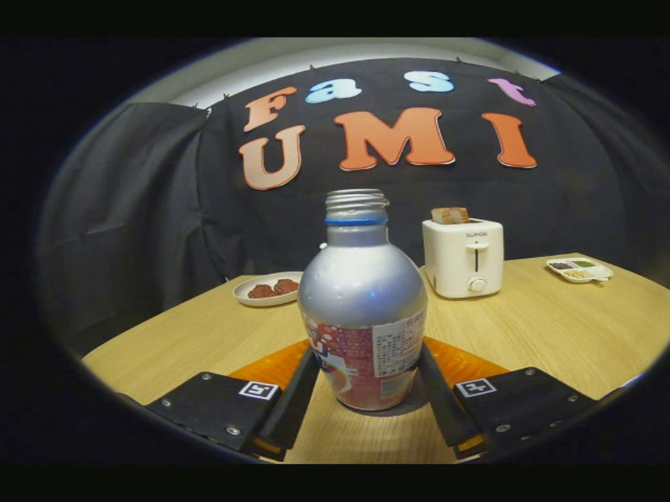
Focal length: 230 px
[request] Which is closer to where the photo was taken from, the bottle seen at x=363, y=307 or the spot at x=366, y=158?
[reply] The bottle seen at x=363, y=307.
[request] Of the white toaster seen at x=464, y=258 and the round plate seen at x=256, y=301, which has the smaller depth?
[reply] The white toaster.
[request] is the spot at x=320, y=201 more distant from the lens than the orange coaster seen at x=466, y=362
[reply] Yep.
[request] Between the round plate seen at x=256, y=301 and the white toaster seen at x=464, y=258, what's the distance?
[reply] 442 mm.
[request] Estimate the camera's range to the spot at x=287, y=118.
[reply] 810 mm.
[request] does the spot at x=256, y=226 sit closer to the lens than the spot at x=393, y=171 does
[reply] Nope.
